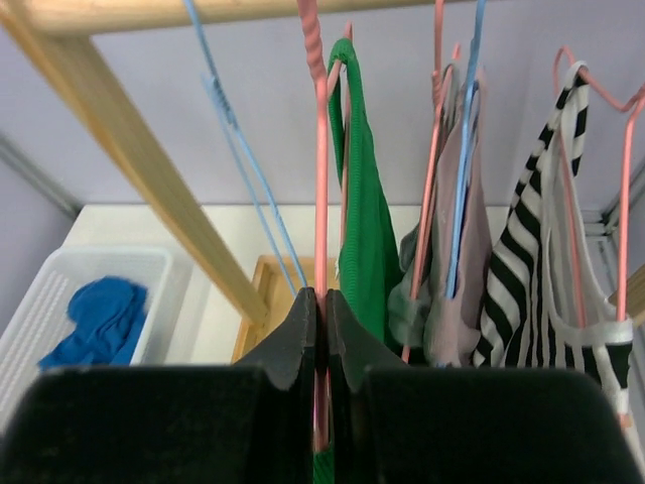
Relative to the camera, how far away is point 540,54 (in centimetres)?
51.9

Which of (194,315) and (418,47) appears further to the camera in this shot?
(194,315)

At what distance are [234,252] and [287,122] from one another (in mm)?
298

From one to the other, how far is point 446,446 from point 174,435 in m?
0.021

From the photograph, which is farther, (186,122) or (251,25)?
(186,122)

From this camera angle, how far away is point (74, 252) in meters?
0.750

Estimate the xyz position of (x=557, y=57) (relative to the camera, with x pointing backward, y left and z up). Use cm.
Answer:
(-50.6, -30.0, 24.4)

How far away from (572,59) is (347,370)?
0.591 metres

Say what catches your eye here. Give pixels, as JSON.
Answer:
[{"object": "grey garment", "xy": [454, 303]}]

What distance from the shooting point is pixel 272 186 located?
32.27 inches

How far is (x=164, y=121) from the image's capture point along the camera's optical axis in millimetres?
699

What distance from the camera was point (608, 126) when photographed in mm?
602

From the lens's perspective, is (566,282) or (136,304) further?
(136,304)

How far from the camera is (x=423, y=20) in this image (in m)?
0.501

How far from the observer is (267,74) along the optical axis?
0.593 metres

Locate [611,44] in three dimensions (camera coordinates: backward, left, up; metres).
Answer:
(-0.498, -0.363, 0.257)

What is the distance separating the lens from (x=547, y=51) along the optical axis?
516 mm

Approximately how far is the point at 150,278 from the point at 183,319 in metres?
0.108
